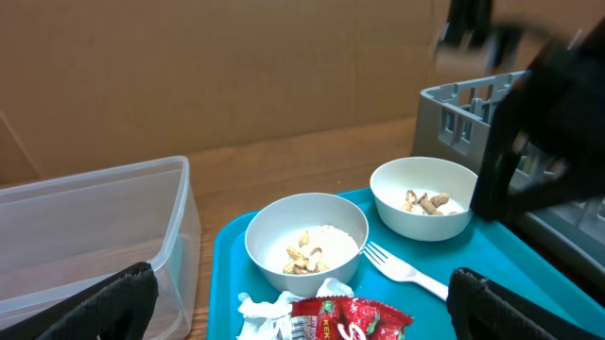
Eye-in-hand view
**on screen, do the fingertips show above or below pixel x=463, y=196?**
below

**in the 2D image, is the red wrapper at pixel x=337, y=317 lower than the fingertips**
yes

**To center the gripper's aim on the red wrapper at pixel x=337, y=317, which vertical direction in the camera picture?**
down

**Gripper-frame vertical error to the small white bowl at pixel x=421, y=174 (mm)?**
106 mm down

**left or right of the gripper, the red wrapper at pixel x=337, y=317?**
right

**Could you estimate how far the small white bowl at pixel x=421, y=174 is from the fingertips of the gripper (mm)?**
339 mm

